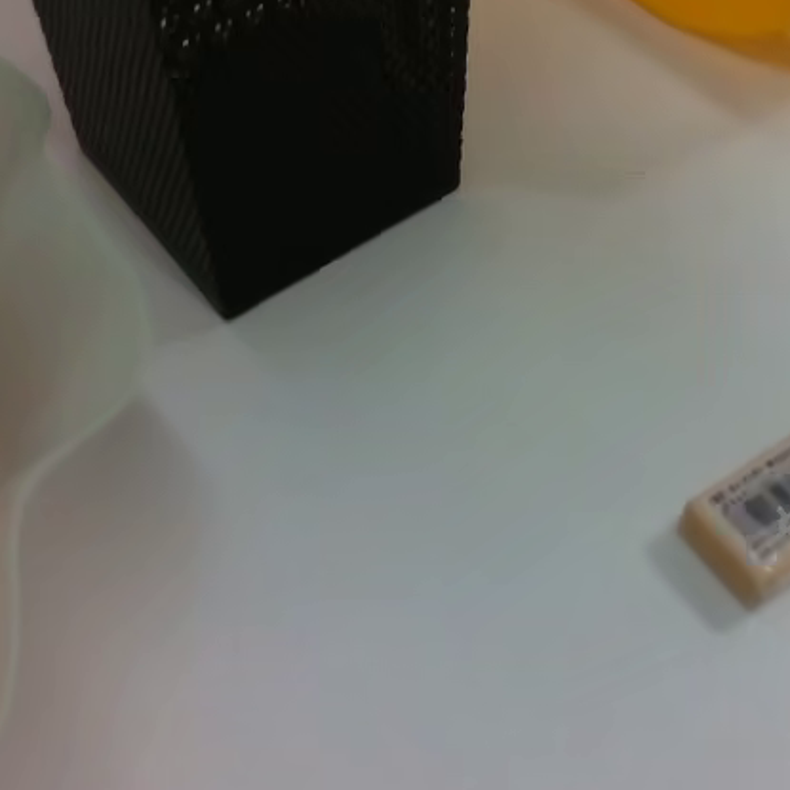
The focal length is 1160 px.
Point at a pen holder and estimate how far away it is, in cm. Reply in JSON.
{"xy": [273, 67], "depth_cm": 23.1}
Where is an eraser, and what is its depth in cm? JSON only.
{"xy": [779, 513], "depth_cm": 23.9}
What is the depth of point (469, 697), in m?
0.230
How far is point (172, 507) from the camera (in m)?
0.252
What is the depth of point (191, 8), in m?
0.210
